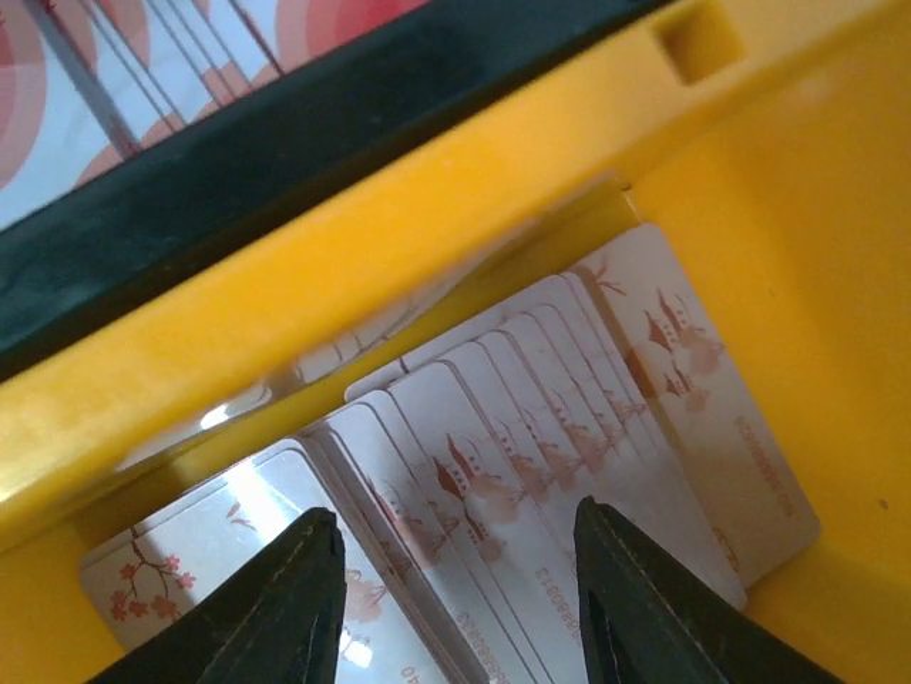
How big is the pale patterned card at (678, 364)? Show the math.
Actual size ~ 8.1 cm
Endpoints: (612, 242), (785, 559)
Size in the image = sqrt((785 - 612)**2 + (559 - 242)**2) = 361 px
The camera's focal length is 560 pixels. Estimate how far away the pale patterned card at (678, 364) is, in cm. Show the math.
Depth = focal length * actual size / size in the image = 560 * 8.1 / 361 = 12.6 cm
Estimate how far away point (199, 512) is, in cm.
10.8
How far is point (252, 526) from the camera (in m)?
0.108
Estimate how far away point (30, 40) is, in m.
0.106
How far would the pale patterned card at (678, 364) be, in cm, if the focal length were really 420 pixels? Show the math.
Depth = focal length * actual size / size in the image = 420 * 8.1 / 361 = 9.4 cm
